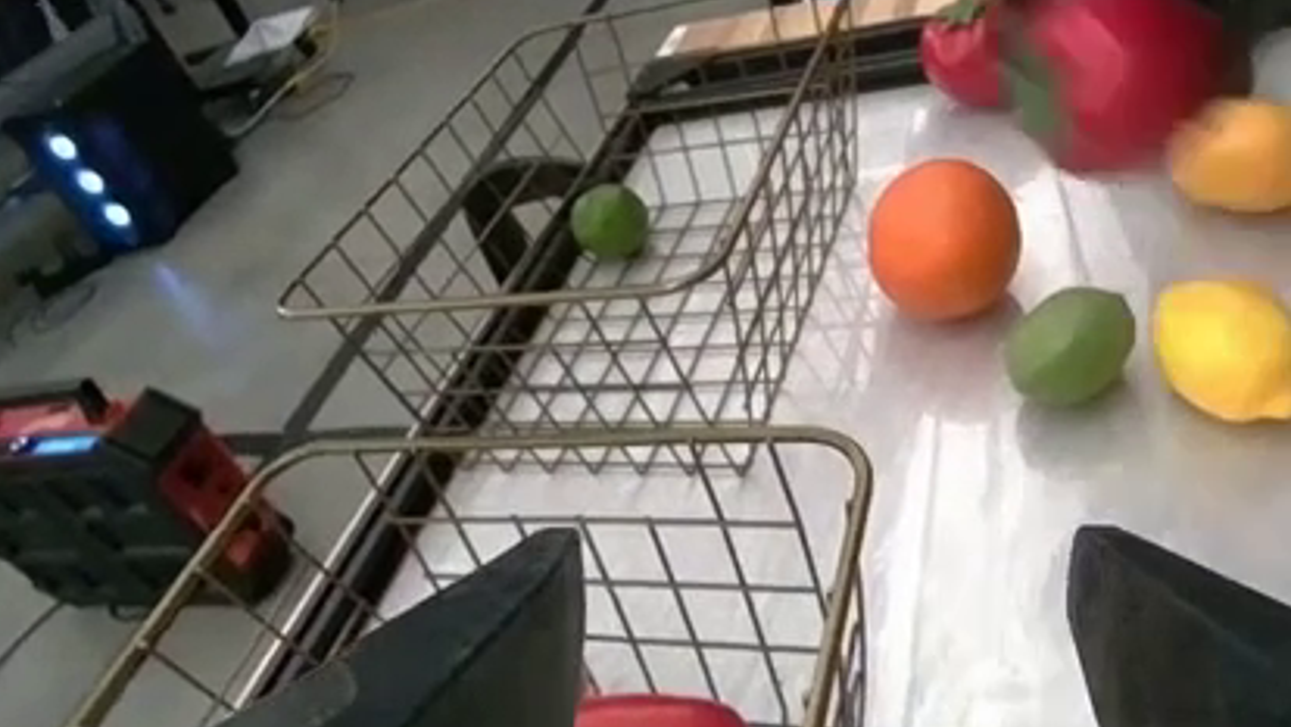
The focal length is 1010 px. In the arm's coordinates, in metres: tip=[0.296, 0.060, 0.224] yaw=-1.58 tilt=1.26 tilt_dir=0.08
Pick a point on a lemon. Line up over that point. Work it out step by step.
Lemon: pixel (1233, 351)
Where the gripper would land: below the picture
Error right in the picture ≈ 0.136 m
Error up in the picture ≈ 0.236 m
Picture right, in the arm's axes = (cos(yaw), sin(yaw)) = (cos(-1.58), sin(-1.58)) = (-0.009, -1.000)
Picture up, in the arm's axes = (-sin(yaw), cos(yaw)) = (1.000, -0.009)
Move = error right · picture right + error up · picture up = 0.136 · (-0.009, -1.000) + 0.236 · (1.000, -0.009) = (0.235, -0.138) m
New position = tip + move = (0.296, 0.060) + (0.235, -0.138) = (0.531, -0.078) m
Distance to move = √(0.235² + (-0.138)²) = 0.273 m
Lined up to begin with (within 0.02 m)? 0.273 ≥ 0.02, so no
